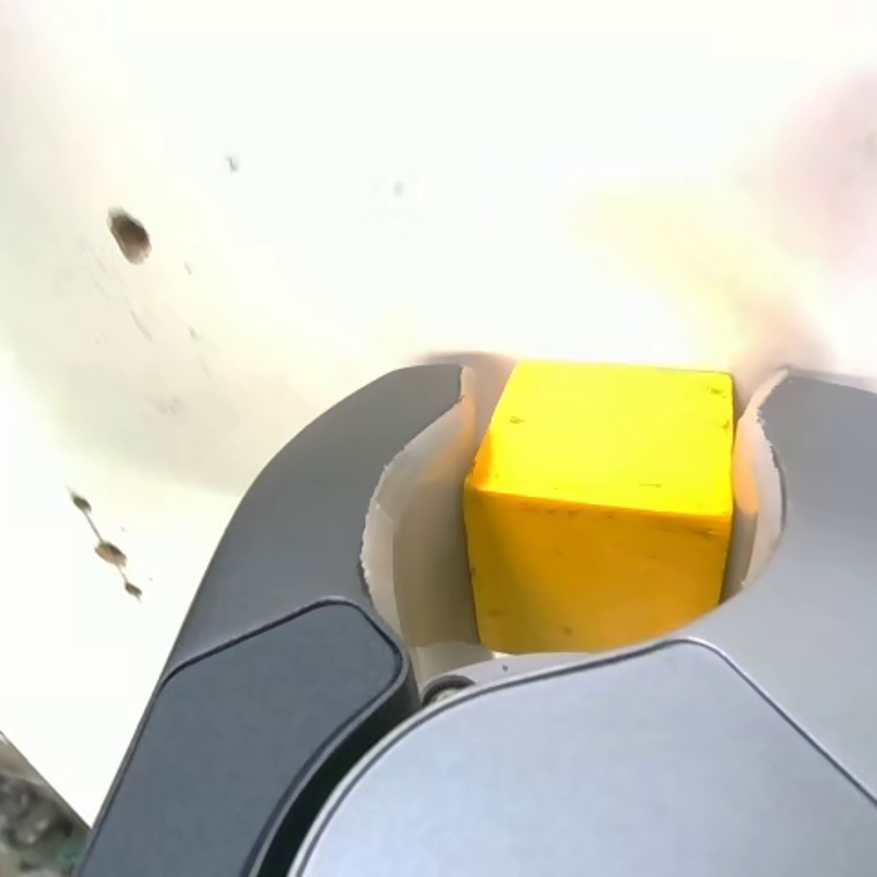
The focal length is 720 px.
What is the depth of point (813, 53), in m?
0.100
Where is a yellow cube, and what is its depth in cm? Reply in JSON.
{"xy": [600, 479], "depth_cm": 10.7}
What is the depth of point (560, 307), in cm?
13.4
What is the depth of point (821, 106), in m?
0.104
